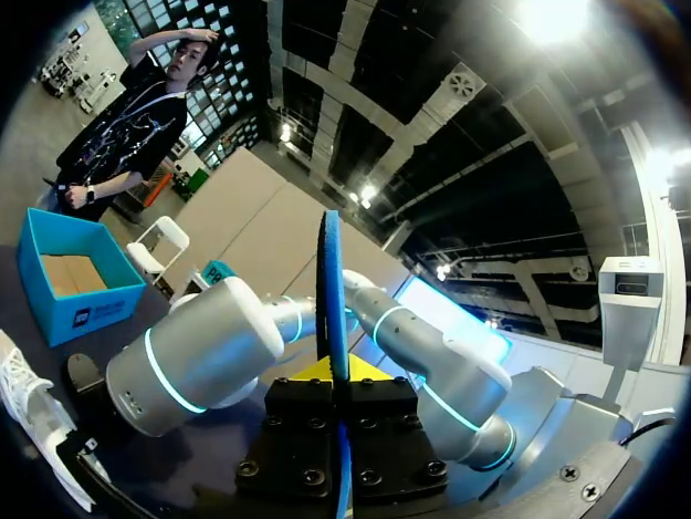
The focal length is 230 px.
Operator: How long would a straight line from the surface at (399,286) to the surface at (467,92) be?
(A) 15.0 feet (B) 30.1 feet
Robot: (A)
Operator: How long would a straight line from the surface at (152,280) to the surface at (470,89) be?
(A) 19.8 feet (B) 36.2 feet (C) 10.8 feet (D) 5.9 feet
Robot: (A)
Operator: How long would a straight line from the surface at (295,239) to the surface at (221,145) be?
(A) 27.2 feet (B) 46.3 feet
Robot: (A)
